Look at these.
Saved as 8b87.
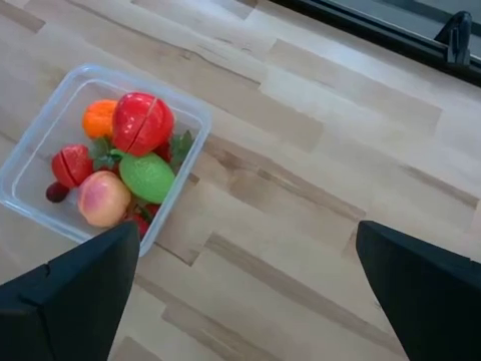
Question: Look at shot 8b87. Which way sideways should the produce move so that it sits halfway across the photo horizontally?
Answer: right

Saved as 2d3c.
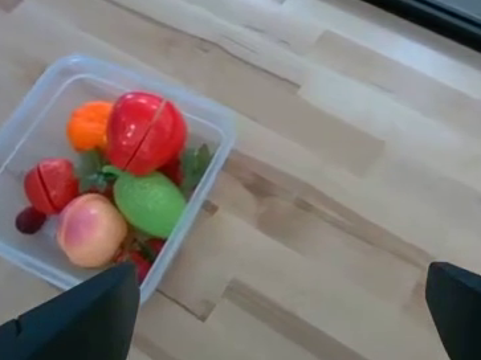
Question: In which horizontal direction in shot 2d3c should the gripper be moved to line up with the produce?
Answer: left

